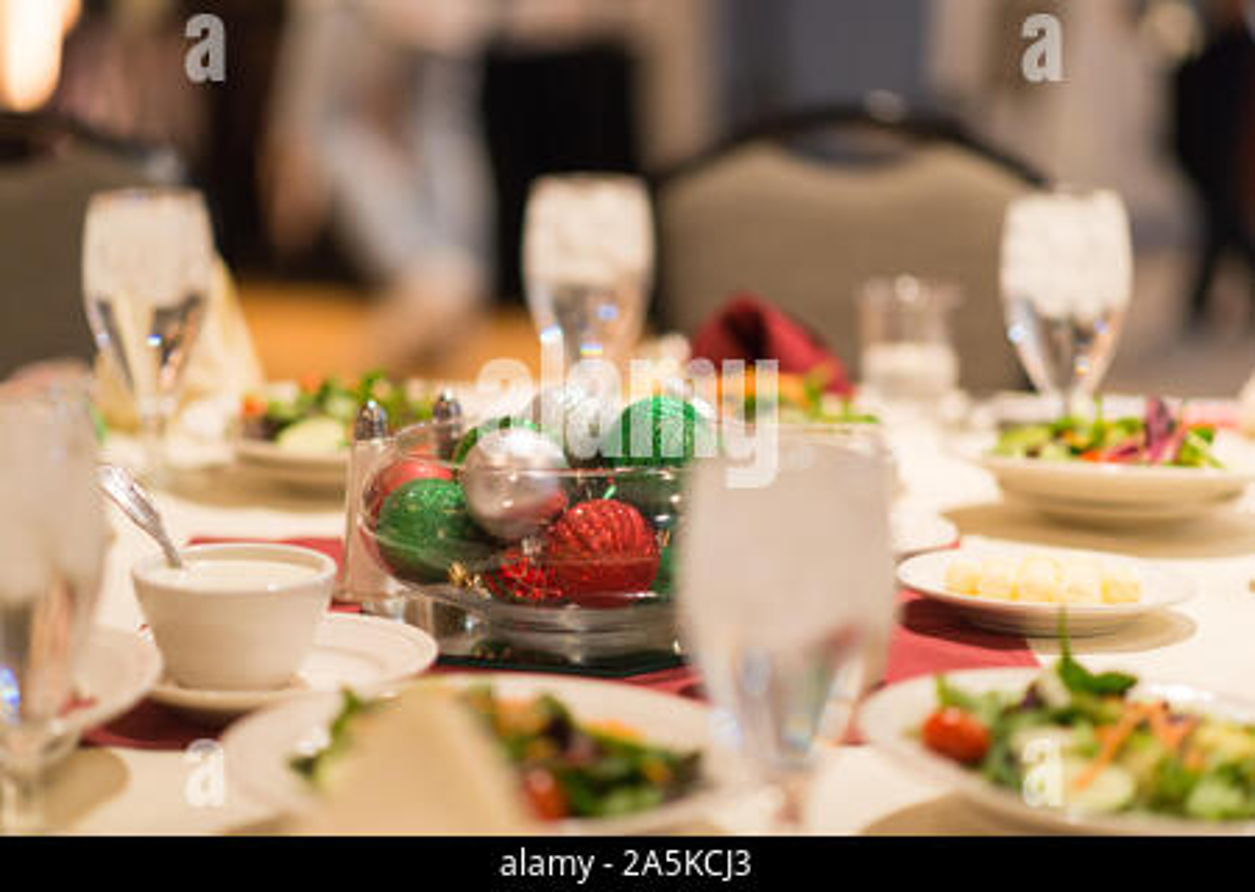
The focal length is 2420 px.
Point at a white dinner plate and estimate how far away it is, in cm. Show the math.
Pixel: (581, 695)
Opposite edges: (224, 745), (726, 751)
Size in pixels = √((726 - 224)² + (751 - 745)²) = 502 px
Real size ≈ 22.4 cm
Depth = focal length × real size / size in pixels = 2420 × 22.4 / 502 = 108.0 cm
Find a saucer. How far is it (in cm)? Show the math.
Pixel: (322, 667)
Opposite edges: (154, 701), (433, 639)
Size in pixels = √((433 - 154)² + (701 - 639)²) = 286 px
Real size ≈ 14.9 cm
Depth = focal length × real size / size in pixels = 2420 × 14.9 / 286 = 126.1 cm
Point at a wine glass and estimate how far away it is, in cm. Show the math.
Pixel: (787, 597)
Opposite edges: (782, 829), (804, 436)
Size in pixels = √((804 - 782)² + (829 - 436)²) = 394 px
Real size ≈ 16.4 cm
Depth = focal length × real size / size in pixels = 2420 × 16.4 / 394 = 100.7 cm
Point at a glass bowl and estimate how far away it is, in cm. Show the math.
Pixel: (528, 544)
Opposite edges: (358, 494), (670, 589)
Size in pixels = √((670 - 358)² + (589 - 494)²) = 326 px
Real size ≈ 17.5 cm
Depth = focal length × real size / size in pixels = 2420 × 17.5 / 326 = 129.9 cm
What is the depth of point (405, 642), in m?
1.264
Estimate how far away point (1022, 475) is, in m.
1.687
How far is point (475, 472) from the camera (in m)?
1.281
